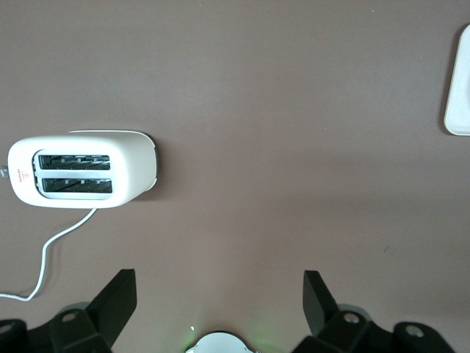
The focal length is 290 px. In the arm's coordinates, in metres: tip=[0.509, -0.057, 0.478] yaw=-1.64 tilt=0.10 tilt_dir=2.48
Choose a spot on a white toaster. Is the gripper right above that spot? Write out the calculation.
White toaster: at (84, 169)
Going straight down, the gripper lands at: (244, 171)
Offset right in the picture ~ -0.279 m
Offset up in the picture ~ 0.029 m
Picture right, in the arm's axes = (cos(yaw), sin(yaw)) = (cos(-1.64), sin(-1.64)) = (-0.069, -0.998)
Picture up, in the arm's axes = (-sin(yaw), cos(yaw)) = (0.998, -0.069)
Move = offset right * picture right + offset up * picture up = -0.279 * (-0.069, -0.998) + 0.029 * (0.998, -0.069) = (0.048, 0.276) m
Target = tip + move = (0.509, -0.057) + (0.048, 0.276) = (0.557, 0.219) m
Length of the move = sqrt(0.048**2 + 0.276**2) = 0.280 m
Lined up (within 0.02 m)? 0.280 >= 0.02, so no
